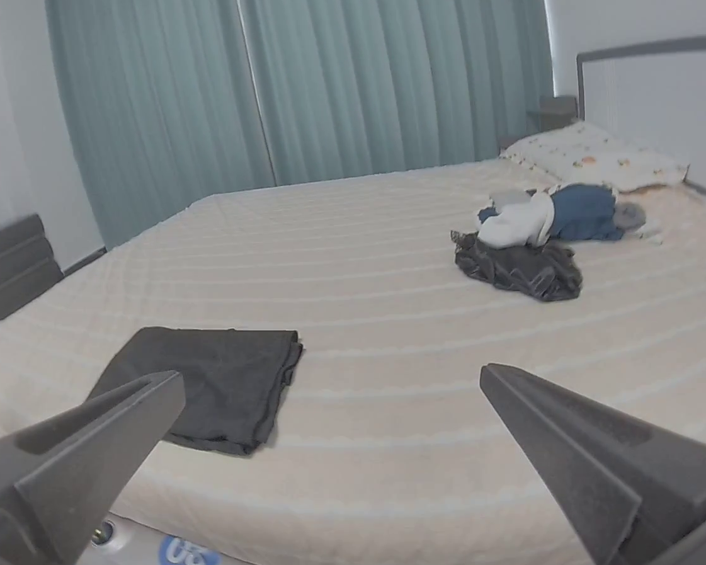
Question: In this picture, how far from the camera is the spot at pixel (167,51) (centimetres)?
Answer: 146.9 centimetres

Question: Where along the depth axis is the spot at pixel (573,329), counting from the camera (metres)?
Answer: 0.455 metres

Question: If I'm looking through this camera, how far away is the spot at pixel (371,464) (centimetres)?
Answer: 34.2 centimetres

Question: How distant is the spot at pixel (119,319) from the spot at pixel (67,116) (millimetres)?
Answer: 2331 millimetres

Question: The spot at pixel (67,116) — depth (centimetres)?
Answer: 170.2 centimetres

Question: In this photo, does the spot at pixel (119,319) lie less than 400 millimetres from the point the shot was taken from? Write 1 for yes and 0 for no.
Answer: 0

